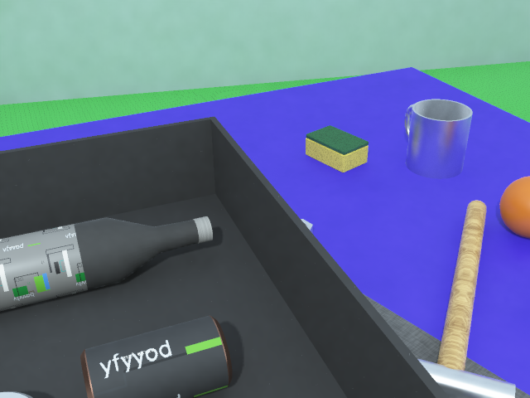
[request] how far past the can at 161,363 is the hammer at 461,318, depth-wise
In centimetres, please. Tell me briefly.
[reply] 9.4 centimeters behind.
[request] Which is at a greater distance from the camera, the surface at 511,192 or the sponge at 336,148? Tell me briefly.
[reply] the sponge at 336,148
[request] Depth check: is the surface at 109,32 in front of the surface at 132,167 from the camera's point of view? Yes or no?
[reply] No
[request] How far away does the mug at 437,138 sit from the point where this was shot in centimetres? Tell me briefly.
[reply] Around 85.9 centimeters.
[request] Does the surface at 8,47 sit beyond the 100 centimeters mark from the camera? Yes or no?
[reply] Yes
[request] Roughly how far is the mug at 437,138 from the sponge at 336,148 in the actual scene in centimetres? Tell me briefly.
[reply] They're about 15.0 centimeters apart.
